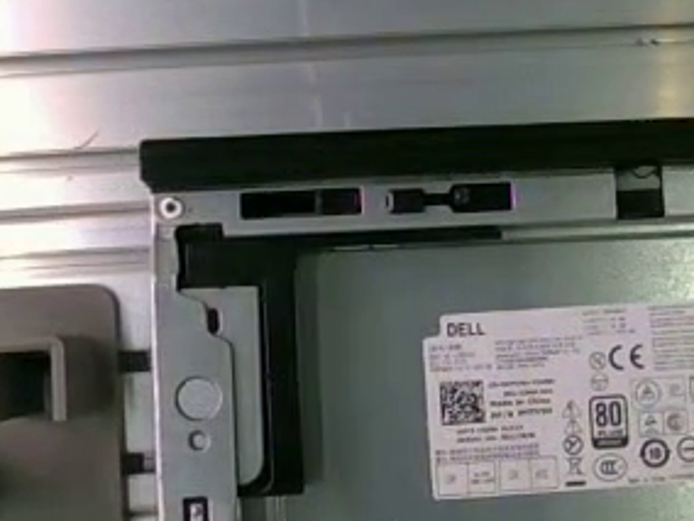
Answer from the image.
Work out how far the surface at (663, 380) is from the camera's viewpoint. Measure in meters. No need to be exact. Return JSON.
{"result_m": 0.22}
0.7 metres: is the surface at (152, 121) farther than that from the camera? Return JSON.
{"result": false}
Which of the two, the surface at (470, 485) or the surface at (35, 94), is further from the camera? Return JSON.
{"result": "surface at (35, 94)"}
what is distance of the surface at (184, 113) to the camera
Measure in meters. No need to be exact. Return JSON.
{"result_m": 0.39}
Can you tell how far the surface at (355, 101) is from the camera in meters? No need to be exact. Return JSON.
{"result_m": 0.39}
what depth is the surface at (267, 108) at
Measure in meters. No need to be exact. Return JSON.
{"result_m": 0.39}
